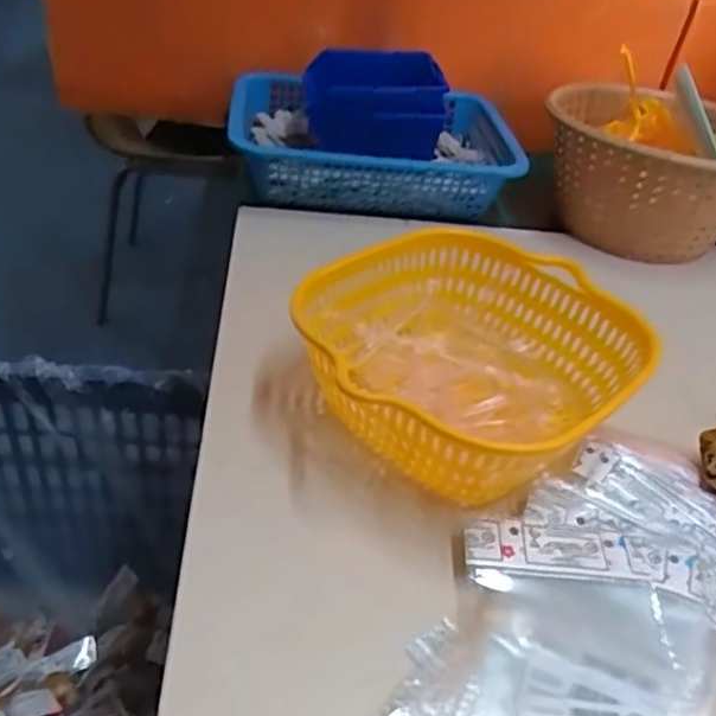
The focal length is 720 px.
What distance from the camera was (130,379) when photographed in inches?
38.90

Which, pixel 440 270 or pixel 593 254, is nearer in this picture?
pixel 440 270

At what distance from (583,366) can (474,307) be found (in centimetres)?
9.3

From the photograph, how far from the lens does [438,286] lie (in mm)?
544

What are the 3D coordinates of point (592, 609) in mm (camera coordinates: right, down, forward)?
(119, 128, 365)

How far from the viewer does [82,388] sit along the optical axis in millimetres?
969

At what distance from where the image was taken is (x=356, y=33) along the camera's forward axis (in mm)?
878

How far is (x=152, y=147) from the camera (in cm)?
155.4

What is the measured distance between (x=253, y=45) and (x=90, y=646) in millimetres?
759

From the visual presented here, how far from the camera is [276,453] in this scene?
0.446m

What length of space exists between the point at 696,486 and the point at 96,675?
0.807 m

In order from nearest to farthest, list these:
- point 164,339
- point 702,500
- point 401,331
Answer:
point 702,500 < point 401,331 < point 164,339

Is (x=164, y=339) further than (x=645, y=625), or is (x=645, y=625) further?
(x=164, y=339)

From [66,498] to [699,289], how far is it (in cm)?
92.1

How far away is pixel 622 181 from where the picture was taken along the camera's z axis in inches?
25.93

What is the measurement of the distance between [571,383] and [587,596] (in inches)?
6.69

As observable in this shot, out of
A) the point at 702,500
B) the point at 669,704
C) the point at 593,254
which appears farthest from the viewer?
the point at 593,254

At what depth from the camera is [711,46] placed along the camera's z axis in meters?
0.848

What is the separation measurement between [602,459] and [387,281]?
19.1 centimetres

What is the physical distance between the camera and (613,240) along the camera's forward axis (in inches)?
27.62

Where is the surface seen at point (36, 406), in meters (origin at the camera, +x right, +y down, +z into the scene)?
(-0.436, 0.065, 0.987)

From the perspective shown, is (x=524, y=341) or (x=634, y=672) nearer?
(x=634, y=672)

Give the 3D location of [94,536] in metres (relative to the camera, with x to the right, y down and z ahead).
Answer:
(-0.405, 0.274, 1.114)
